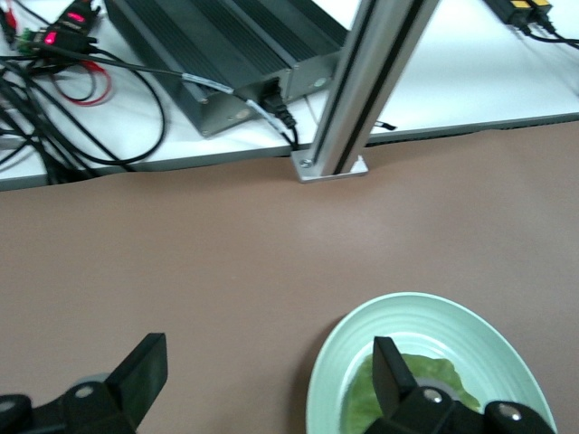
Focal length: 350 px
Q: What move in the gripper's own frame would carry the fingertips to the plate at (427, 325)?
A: 13.2 centimetres right; 4.4 centimetres down; 14.6 centimetres forward
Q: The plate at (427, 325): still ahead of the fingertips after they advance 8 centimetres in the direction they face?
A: yes
